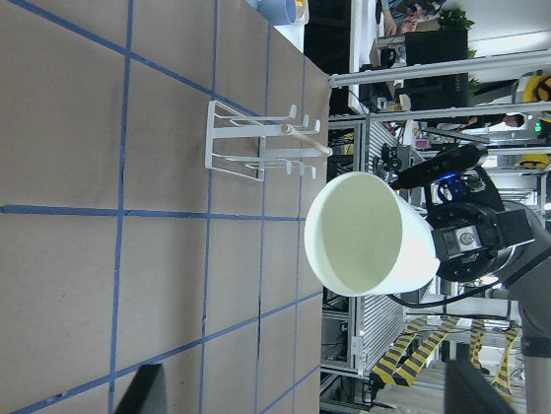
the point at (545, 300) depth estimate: 0.485 m.
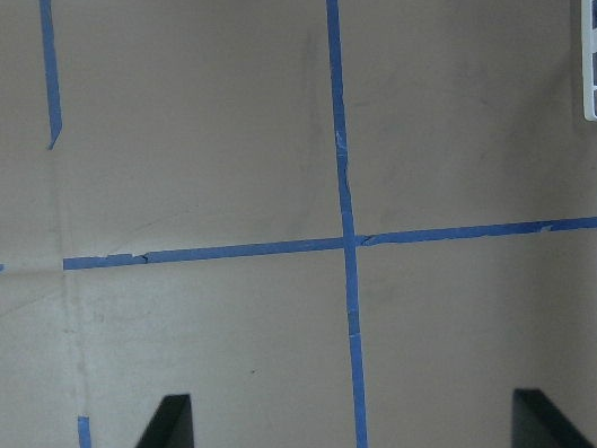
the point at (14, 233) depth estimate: 0.458 m.
